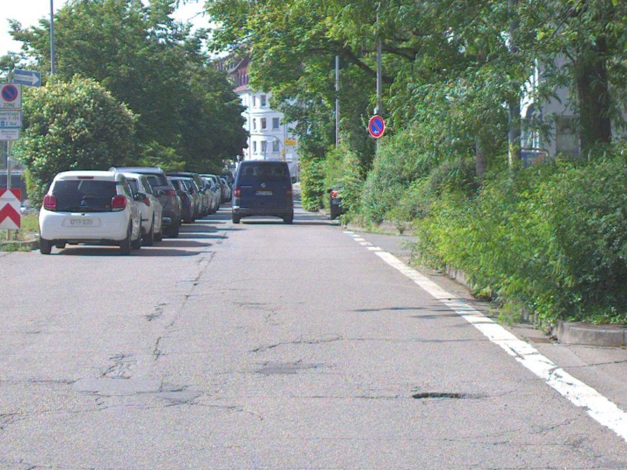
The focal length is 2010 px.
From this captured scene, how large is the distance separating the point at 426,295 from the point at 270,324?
15.8ft

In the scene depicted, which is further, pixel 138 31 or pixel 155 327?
pixel 138 31

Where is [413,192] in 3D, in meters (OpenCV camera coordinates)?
(2.57, -1.08, 51.50)

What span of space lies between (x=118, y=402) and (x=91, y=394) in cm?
49

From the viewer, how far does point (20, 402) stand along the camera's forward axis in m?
12.7

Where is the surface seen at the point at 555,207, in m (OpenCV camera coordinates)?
(2.23, -0.25, 18.50)

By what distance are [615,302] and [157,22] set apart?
57391 mm

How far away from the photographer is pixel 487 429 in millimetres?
11516

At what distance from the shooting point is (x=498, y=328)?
1851cm

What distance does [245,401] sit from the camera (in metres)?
12.9

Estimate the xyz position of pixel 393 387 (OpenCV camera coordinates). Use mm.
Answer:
(549, 1032, 13775)

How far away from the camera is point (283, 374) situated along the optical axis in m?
14.6

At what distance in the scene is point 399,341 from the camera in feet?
56.4

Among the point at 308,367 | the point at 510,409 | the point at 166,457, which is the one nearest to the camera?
the point at 166,457

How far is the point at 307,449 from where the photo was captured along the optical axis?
1070cm

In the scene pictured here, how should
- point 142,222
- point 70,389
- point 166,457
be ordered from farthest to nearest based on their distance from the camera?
point 142,222 → point 70,389 → point 166,457

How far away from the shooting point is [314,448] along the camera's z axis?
35.1 feet

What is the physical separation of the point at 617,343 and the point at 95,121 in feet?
124

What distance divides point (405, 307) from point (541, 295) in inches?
70.6

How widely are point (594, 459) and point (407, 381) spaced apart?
12.6 feet

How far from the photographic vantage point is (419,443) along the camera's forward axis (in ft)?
35.9

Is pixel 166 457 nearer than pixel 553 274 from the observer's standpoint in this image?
Yes

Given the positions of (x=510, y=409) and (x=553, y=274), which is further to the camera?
(x=553, y=274)
